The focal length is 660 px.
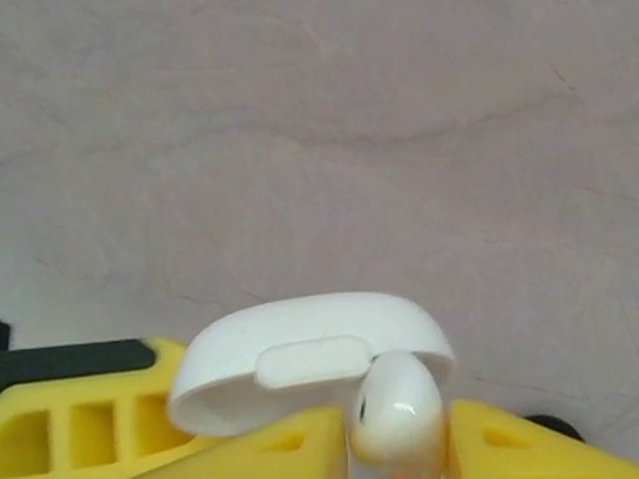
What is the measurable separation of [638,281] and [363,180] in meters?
0.174

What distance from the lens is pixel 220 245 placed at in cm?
43.1

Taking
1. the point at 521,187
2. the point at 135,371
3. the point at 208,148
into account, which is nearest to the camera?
the point at 135,371

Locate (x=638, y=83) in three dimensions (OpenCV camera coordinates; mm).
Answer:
(197, -96, 382)

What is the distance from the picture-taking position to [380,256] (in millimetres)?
403

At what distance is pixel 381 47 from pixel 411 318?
1.172 feet

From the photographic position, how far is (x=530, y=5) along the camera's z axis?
0.410 m

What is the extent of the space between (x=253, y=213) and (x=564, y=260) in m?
0.196

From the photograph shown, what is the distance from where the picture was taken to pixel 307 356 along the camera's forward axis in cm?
9.7

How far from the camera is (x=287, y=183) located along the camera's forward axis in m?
0.428

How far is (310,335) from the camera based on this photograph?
3.92 inches

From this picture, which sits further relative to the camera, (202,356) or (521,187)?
(521,187)

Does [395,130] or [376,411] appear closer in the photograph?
[376,411]

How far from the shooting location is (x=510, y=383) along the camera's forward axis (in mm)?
369

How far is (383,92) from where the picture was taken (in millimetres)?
423

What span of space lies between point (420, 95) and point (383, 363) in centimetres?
34.6

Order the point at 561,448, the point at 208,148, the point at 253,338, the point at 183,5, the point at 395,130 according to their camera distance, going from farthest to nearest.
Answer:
the point at 183,5 → the point at 208,148 → the point at 395,130 → the point at 253,338 → the point at 561,448

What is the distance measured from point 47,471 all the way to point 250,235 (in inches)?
12.23

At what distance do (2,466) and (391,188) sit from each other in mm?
316

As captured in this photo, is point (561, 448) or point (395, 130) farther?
point (395, 130)

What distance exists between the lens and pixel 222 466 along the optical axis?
0.075 m

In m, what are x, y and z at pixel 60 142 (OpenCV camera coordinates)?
(-0.183, -0.070, 0.478)

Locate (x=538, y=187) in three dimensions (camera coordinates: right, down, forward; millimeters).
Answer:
(133, -32, 386)
